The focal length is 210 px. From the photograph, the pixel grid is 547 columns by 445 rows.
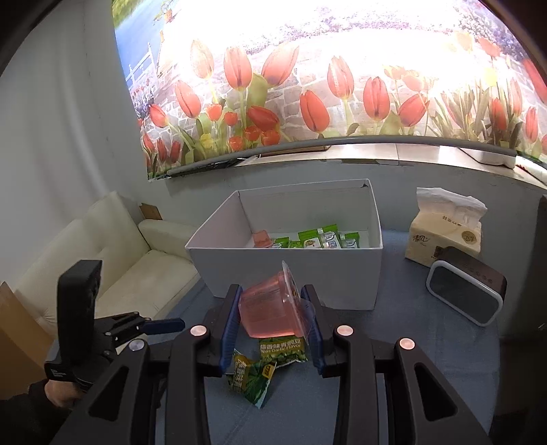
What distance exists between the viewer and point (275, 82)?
39.1 centimetres

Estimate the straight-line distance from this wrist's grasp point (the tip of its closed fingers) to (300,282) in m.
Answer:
0.157

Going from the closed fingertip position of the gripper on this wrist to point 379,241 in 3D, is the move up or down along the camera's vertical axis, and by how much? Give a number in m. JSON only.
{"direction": "up", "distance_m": 0.031}

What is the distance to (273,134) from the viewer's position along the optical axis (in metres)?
0.480

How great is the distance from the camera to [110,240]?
0.979 metres

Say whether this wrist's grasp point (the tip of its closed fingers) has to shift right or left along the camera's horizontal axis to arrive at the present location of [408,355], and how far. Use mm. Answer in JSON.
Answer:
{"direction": "right", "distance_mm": 48}

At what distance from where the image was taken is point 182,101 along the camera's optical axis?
511 mm

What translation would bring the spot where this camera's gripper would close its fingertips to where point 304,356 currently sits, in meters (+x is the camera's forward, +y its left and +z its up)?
(0.098, -0.042, -0.111)

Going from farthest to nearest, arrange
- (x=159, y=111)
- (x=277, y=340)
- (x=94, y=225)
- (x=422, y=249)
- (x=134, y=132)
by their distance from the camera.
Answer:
(x=94, y=225) → (x=134, y=132) → (x=159, y=111) → (x=422, y=249) → (x=277, y=340)

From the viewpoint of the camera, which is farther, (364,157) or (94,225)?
(94,225)

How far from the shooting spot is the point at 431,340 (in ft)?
0.640

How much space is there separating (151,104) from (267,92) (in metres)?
0.483

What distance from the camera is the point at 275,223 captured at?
0.482m

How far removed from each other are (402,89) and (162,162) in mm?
804

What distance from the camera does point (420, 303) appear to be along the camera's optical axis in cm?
24.8

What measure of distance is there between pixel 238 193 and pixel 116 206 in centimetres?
100.2

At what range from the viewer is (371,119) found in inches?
14.19

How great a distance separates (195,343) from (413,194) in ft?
1.706

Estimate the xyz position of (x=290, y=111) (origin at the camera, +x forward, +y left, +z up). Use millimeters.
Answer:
(427, -48, 290)

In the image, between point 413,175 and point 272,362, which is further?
point 413,175

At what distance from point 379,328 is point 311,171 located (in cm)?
41.1

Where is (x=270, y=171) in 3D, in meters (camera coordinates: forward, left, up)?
(0.587, -0.004, 0.188)

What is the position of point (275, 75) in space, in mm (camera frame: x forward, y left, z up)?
(378, -12, 369)

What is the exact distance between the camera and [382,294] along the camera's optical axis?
289mm

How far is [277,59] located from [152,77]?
49.1 cm

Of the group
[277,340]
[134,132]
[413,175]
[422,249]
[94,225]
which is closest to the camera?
[277,340]

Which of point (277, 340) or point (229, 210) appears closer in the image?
point (277, 340)
